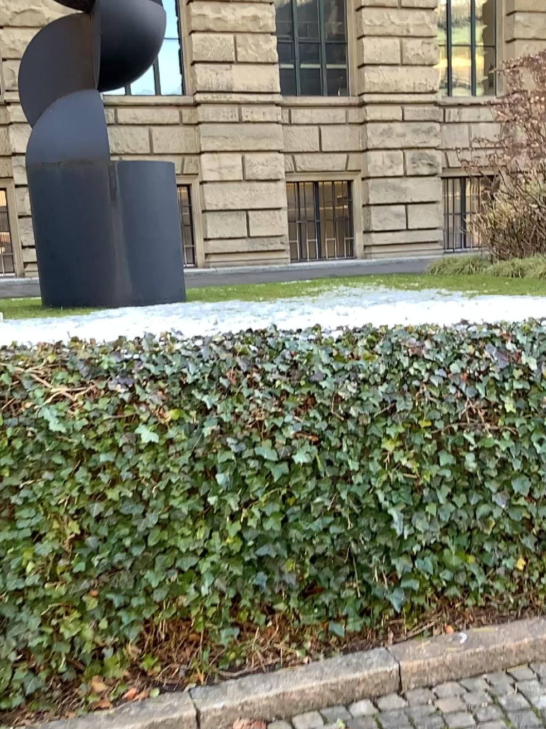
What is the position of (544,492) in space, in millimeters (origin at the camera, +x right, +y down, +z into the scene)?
(1103, 521, 3544)

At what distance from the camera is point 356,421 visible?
131 inches

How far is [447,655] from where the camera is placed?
323 centimetres

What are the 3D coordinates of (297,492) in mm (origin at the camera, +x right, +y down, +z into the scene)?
(90, 470, 3236)

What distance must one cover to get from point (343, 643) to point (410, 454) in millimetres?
752

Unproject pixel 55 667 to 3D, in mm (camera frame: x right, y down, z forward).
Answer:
(-743, 1037, 3034)

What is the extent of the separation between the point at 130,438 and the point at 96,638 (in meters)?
0.70

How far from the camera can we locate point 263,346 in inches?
138

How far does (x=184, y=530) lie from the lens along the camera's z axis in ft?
10.2

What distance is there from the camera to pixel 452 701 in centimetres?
299

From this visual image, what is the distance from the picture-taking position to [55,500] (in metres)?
2.99

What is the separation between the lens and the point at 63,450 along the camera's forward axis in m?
3.00

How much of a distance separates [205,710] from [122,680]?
1.07 ft

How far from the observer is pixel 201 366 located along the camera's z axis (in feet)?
10.7

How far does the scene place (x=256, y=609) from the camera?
3222 millimetres
